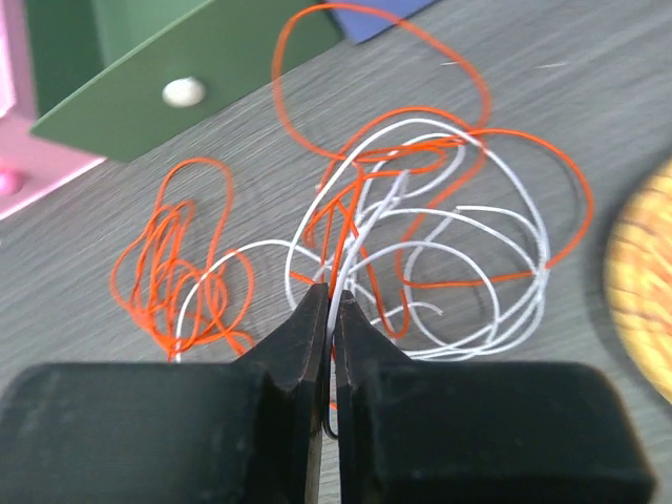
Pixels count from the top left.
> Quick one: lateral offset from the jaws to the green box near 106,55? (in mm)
left by 176 millimetres
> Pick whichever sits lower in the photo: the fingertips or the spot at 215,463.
the spot at 215,463
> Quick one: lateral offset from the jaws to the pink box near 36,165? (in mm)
left by 214 millimetres
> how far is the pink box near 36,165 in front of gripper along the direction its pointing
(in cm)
15.1 centimetres
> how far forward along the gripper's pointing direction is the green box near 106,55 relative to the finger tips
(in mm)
234 millimetres
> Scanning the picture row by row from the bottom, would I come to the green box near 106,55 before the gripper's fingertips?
no
